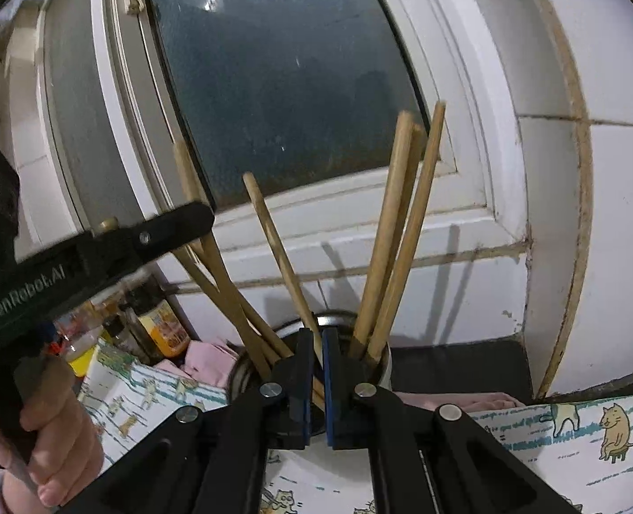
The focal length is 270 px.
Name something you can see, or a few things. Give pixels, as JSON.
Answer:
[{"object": "cat-printed cloth", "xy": [584, 445]}]

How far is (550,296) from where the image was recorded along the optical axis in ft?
0.492

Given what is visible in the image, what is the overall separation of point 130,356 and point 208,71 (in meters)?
0.468

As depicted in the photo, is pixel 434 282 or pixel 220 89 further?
pixel 220 89

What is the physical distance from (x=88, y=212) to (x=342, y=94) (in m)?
0.551

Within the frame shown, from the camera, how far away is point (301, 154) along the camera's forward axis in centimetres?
33.6

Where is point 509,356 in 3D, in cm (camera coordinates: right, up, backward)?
(19.6, -9.9, -21.3)

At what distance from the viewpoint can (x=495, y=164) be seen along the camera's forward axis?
0.617 feet

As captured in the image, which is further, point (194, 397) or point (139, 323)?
point (139, 323)

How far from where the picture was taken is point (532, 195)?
17.0cm

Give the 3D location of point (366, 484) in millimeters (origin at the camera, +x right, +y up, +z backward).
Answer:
(37, -172, -152)

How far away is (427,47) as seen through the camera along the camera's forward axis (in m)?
0.198

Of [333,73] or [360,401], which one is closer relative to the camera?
[360,401]

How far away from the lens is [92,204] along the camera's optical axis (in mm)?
419

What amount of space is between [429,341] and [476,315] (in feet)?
0.201

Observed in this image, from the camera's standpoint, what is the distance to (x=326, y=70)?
0.273 m

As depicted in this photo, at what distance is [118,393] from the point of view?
1.048 ft

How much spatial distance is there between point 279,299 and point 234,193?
185mm
